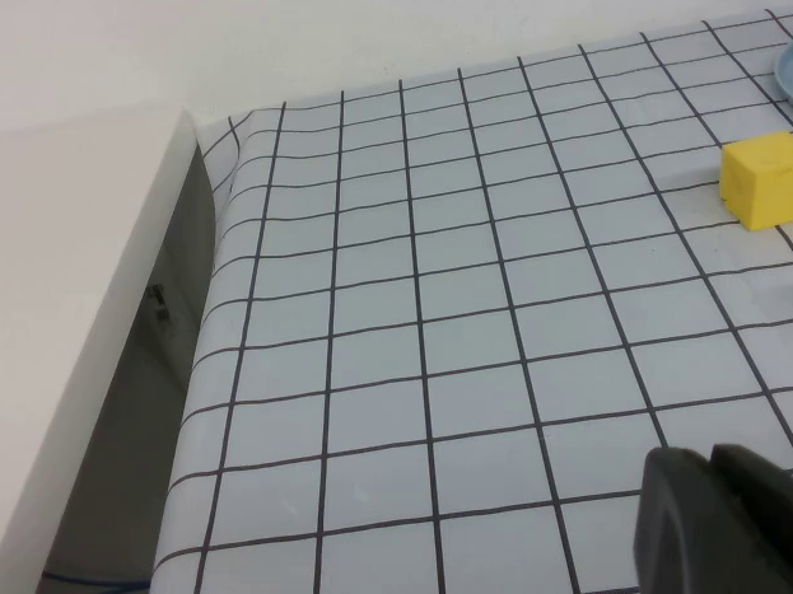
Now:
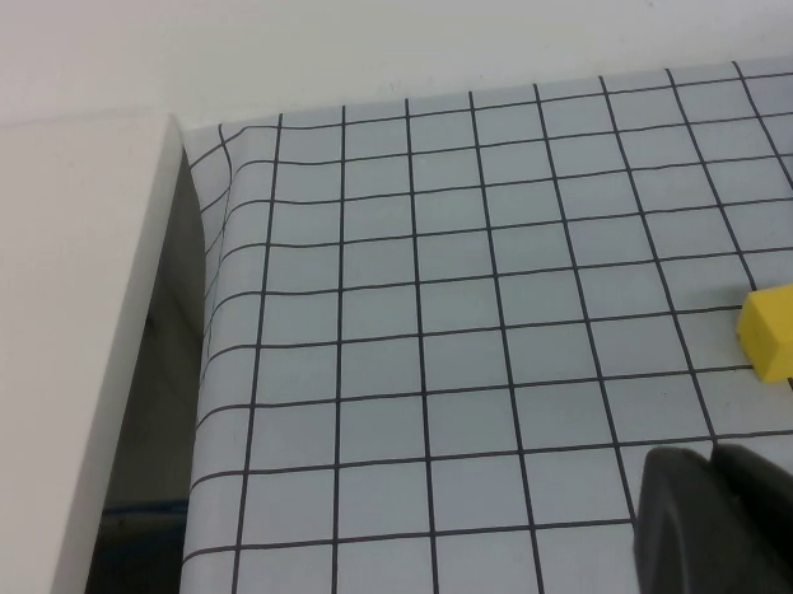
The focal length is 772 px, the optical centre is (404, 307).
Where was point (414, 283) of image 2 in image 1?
[407, 200]
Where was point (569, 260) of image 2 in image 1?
[555, 167]
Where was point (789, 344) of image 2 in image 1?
[766, 175]
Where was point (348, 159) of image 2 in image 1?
[345, 125]
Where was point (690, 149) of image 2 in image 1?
[666, 81]
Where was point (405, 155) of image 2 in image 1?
[398, 117]
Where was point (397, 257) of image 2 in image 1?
[391, 184]
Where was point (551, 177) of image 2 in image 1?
[536, 114]
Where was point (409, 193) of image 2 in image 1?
[402, 141]
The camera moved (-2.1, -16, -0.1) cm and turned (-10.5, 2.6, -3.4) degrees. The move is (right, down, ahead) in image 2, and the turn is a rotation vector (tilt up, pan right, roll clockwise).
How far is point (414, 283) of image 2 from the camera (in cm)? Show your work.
Same point in image 1: (407, 200)
Lens distortion: small
Without the rotation = (407, 200) rotated by (10.5, -2.6, 3.4) degrees = (382, 50)
Disparity in y = 50 - 283 = -233 px
Pixels from centre = 50 - 307 = -257 px
Depth = (focal length * move down - pixels from centre * move ahead) / disparity = (772 * (-16) - (-257) * (-0.1)) / (-233) = (-12352 - 25.7) / (-233) = -12377.7 / (-233) = 53.1 cm
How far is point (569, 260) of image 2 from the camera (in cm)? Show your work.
Same point in image 1: (555, 167)
Lens distortion: small
Without the rotation = (555, 167) rotated by (10.5, -2.6, 3.4) degrees = (538, 25)
Disparity in y = 25 - 260 = -235 px
Pixels from centre = 25 - 307 = -282 px
Depth = (focal length * move down - pixels from centre * move ahead) / disparity = (772 * (-16) - (-282) * (-0.1)) / (-235) = (-12352 - 28.2) / (-235) = -12380.2 / (-235) = 52.7 cm
